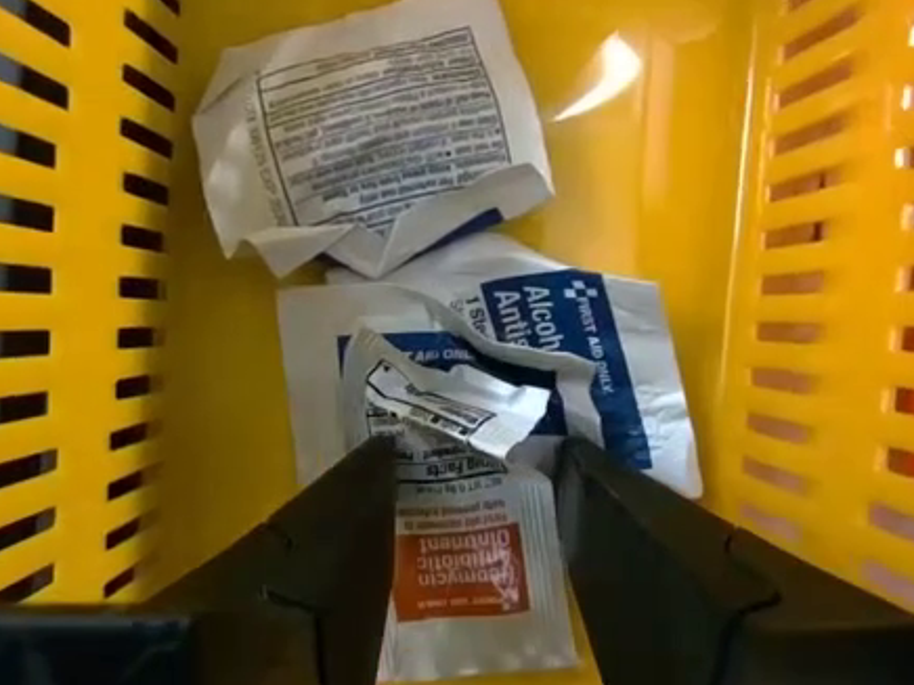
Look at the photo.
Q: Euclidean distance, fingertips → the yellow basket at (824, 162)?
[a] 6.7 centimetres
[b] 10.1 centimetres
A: a
